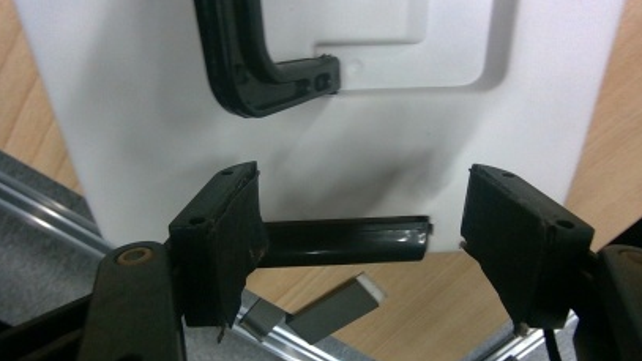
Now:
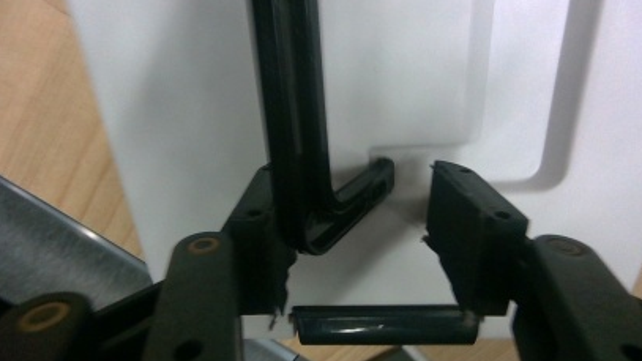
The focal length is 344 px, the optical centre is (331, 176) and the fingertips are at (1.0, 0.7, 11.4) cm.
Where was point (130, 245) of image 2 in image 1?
[63, 176]
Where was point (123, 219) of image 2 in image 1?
[54, 146]
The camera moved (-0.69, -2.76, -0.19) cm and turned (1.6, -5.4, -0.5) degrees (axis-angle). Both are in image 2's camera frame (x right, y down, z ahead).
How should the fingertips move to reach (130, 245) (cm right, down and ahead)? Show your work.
In image 1: (63, 176)
Lens distortion: small
With the camera's turn undone = (63, 176) rotated by (-1.6, 5.4, 0.5) degrees = (112, 183)
Parallax in y = 183 − 245 = -62 px
Pixels from centre = 183 − 176 = 7 px
Depth = (focal length × move down − pixels from centre × move ahead) ÷ parallax = (344 × (-2.76) − 7 × (-0.19)) ÷ (-62) = (-949.44 − (-1.33)) ÷ (-62) = -948.11 ÷ (-62) = 15.3 cm
Right of the camera ≈ -9.1 cm
Down from the camera ≈ 3.1 cm
From the fingertips = (right, down, depth) − fingertips = (-9.1, 3.1, 15.3) − (1.0, 0.7, 11.4) = (-10.1, 2.4, 3.9) cm
If I closed now, would that point be between the fingertips? no
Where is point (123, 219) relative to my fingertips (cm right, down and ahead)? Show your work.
In image 1: (54, 146)
Lens distortion: small
With the camera's turn undone = (54, 146) rotated by (-1.6, 5.4, 0.5) degrees = (105, 155)
Parallax in y = 155 − 219 = -64 px
Pixels from centre = 155 − 176 = -21 px
Depth = (focal length × move down − pixels from centre × move ahead) ÷ parallax = (344 × (-2.76) − (-21) × (-0.19)) ÷ (-64) = (-949.44 − 3.99) ÷ (-64) = -953.43 ÷ (-64) = 14.9 cm
Right of the camera = (x − centre x) × depth ÷ focal length = (123 − 331) × 14.9 ÷ 344 = -9.0 cm
Down from the camera = (y − centre y) × depth ÷ focal length = (219 − 176) × 14.9 ÷ 344 = 1.9 cm
From the fingertips = (right, down, depth) − fingertips = (-9.0, 1.9, 14.9) − (1.0, 0.7, 11.4) = (-10.0, 1.2, 3.5) cm
If I closed now, would that point be between the fingertips? no
